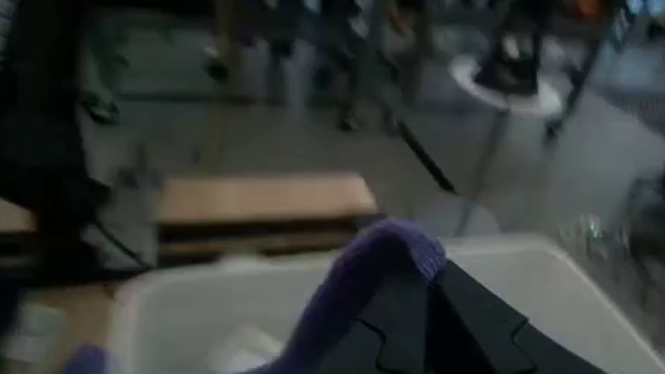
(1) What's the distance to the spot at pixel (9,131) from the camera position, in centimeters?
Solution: 42.5 centimeters
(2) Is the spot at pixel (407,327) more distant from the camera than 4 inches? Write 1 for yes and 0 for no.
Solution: 0
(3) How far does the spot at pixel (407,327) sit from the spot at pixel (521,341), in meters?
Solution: 0.016 meters
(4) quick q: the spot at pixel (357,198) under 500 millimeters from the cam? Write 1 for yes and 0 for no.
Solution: 0
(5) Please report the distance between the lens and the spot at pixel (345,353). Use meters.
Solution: 0.065 meters
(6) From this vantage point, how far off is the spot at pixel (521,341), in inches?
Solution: 2.6 inches
